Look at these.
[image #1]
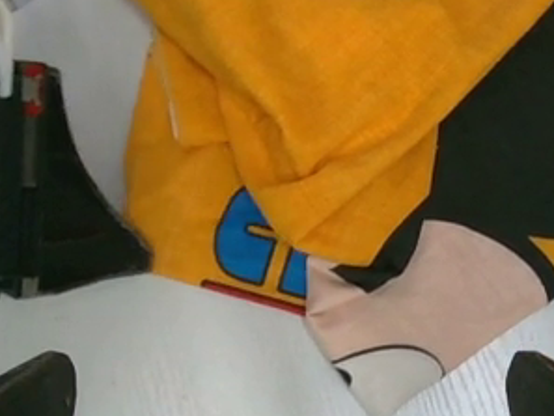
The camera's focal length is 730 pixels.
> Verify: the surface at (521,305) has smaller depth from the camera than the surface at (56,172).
No
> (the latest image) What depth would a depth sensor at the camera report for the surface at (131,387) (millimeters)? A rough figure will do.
Around 383 mm
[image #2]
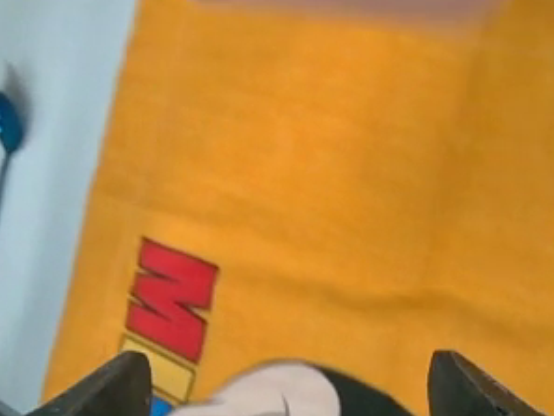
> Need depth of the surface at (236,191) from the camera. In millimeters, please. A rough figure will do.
Around 514 mm
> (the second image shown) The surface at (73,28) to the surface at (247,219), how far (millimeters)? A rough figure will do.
Around 227 mm
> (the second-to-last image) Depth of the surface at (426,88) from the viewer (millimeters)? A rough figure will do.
Around 365 mm
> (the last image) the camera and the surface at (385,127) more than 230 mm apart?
Yes
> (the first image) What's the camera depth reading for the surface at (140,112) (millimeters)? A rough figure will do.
Around 404 mm
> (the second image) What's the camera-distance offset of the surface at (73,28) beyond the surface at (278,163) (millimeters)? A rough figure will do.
Around 106 mm
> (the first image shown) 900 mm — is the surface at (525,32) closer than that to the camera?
Yes
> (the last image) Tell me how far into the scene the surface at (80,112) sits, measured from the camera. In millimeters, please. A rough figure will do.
Around 596 mm
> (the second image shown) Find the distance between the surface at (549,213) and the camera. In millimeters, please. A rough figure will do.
Around 404 mm
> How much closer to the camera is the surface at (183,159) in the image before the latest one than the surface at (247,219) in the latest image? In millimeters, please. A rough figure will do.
109 mm
